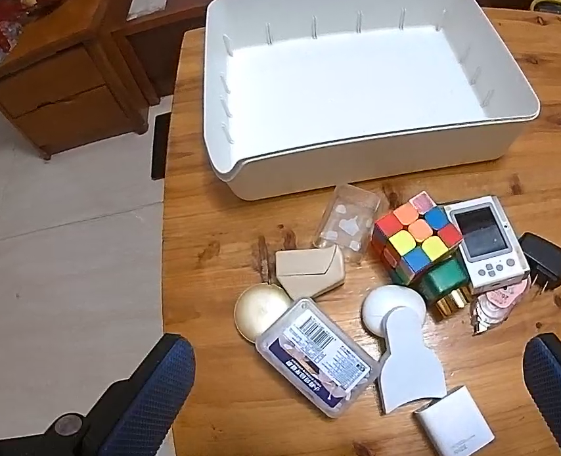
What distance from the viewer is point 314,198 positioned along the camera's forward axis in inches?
15.28

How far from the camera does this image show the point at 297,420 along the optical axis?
0.310m

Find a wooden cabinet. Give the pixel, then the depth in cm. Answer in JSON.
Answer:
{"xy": [52, 73], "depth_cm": 97.4}

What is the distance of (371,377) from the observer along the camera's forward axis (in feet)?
0.956

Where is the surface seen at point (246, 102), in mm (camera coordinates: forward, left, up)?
(445, 42, 141)

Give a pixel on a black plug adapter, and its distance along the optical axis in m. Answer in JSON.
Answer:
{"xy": [548, 269], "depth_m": 0.305}

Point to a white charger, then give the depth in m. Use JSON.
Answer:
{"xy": [453, 426], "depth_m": 0.266}

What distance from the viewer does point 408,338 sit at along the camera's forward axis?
29.2 centimetres

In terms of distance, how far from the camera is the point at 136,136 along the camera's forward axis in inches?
50.81

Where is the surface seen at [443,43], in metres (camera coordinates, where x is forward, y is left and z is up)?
(0.454, -0.203, 0.242)

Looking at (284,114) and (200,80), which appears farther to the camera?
(200,80)

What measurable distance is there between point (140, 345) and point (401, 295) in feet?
2.891

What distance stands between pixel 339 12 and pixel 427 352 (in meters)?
0.397

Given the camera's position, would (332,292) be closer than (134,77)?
Yes

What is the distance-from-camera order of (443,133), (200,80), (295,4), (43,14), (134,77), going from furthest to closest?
(134,77) > (43,14) > (200,80) > (295,4) > (443,133)

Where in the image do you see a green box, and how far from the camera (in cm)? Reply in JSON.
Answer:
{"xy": [443, 288], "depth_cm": 30.2}

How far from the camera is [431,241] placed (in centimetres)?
30.2

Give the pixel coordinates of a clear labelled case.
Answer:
(316, 356)

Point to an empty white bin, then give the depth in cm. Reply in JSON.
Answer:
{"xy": [355, 93], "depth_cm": 43.3}

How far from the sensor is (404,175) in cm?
38.7

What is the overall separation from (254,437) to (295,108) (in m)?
0.334

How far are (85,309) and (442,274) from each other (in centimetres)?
106.2

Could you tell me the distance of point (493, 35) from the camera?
1.158ft
